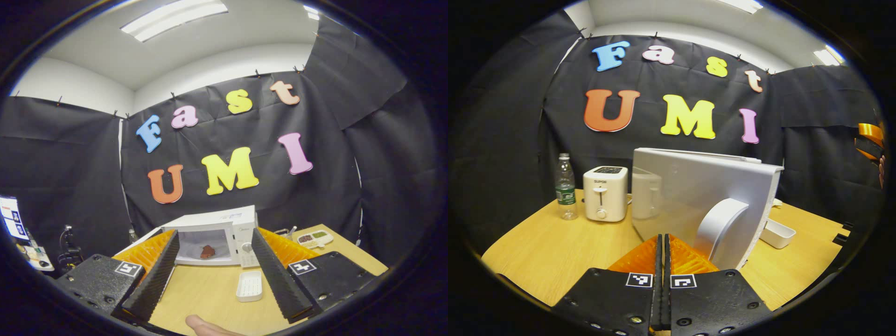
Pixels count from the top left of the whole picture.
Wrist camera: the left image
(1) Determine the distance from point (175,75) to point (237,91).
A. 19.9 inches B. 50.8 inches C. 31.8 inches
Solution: B
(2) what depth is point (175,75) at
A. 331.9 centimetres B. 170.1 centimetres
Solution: B
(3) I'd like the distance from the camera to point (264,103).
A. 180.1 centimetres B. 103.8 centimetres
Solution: B
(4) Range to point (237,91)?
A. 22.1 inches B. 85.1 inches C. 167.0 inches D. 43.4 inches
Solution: D
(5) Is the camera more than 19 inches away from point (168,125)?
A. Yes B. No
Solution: A
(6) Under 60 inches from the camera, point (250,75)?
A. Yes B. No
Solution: A
